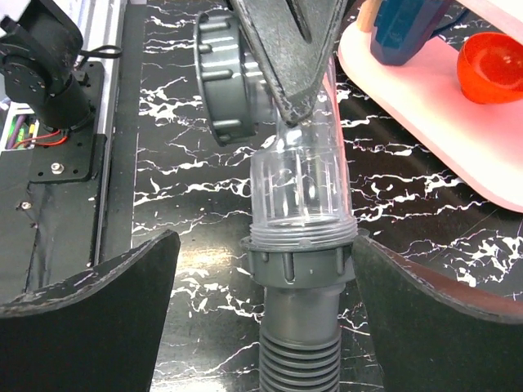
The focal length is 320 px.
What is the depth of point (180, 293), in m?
0.343
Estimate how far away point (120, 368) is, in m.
0.094
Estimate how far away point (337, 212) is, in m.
0.157
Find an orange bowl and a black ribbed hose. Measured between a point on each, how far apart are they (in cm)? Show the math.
Orange bowl: pixel (490, 69), depth ≈ 44.6 cm
Black ribbed hose: pixel (301, 359), depth ≈ 16.1 cm
Difference across the image ≈ 40.0 cm
Depth difference = 44.6 − 16.1 = 28.5 cm
Total distance = √(difference across the image² + depth difference²) = √(40.0² + 28.5²) = 49.1 cm
